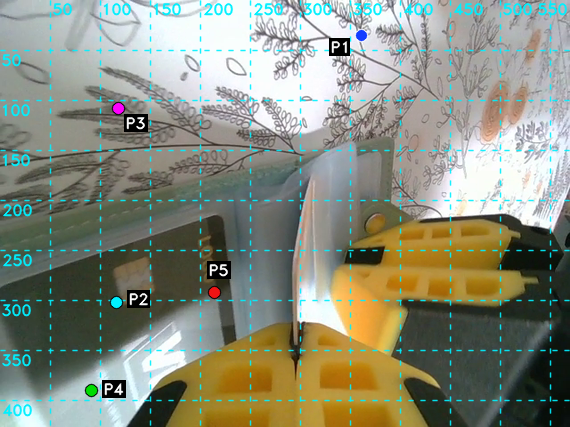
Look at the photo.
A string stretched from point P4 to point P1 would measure 6 in.
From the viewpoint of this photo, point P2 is 4 in away.
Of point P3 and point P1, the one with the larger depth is point P1.
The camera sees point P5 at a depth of 4 in.
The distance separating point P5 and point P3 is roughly 2 in.
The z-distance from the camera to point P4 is 4 in.
